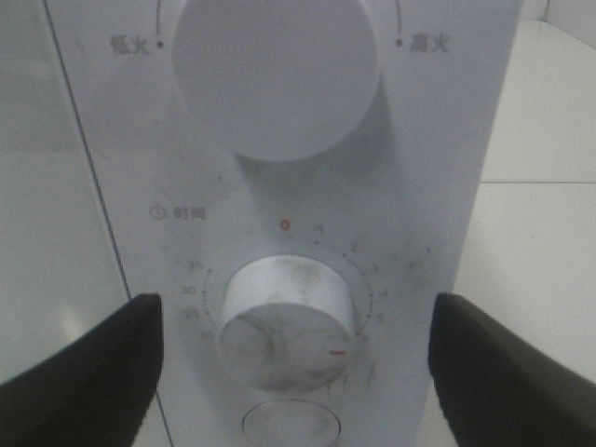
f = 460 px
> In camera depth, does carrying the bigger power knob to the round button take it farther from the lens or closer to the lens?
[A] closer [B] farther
B
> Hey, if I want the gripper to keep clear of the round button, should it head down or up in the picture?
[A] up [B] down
A
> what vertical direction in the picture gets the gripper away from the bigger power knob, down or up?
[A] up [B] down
B
